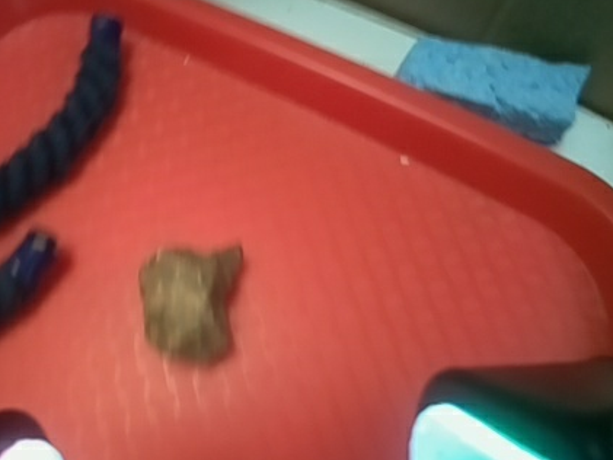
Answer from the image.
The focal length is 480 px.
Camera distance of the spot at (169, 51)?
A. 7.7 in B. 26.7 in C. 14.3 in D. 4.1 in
A
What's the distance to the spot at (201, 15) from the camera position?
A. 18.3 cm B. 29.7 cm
A
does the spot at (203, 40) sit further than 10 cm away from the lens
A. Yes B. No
A
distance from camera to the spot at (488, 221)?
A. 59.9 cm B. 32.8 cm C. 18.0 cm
C
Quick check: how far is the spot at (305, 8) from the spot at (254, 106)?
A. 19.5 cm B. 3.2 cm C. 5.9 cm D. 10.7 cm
C
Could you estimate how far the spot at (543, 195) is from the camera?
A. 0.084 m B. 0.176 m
B
